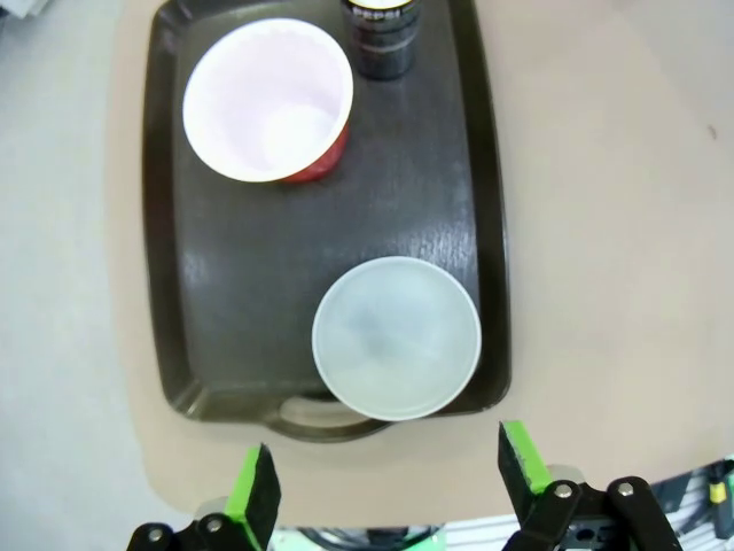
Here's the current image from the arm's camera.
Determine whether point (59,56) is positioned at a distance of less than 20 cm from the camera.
no
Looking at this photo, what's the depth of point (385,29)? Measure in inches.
9.4 in
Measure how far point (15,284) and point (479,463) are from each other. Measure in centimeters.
54.1 cm
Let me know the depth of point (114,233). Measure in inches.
12.5 in
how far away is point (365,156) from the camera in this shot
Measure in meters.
0.315 m
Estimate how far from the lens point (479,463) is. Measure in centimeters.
35.6 cm
